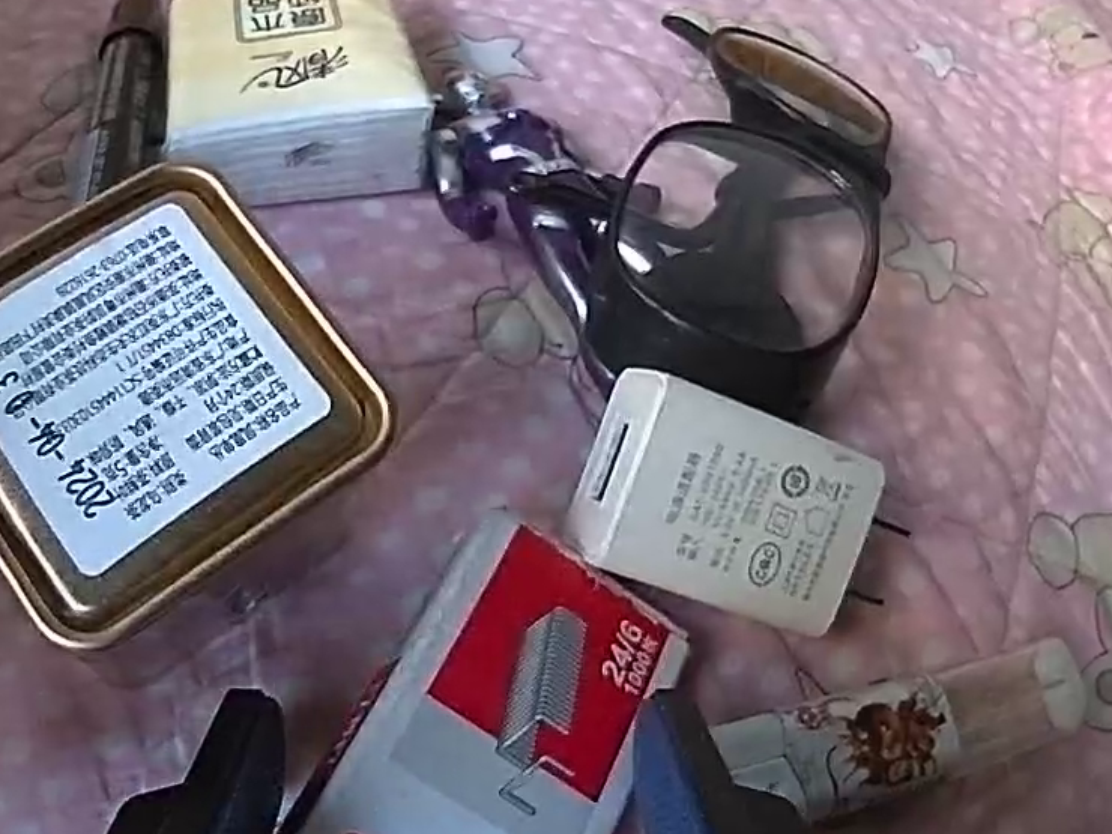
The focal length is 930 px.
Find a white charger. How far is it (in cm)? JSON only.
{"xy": [728, 517], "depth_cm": 13.5}
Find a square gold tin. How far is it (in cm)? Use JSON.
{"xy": [142, 397], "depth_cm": 9.8}
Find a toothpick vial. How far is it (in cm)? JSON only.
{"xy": [900, 728], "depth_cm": 13.8}
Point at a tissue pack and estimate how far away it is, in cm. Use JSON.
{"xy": [292, 81], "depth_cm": 17.5}
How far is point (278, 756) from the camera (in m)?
0.112
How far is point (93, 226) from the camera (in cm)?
10.3
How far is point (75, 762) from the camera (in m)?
0.124
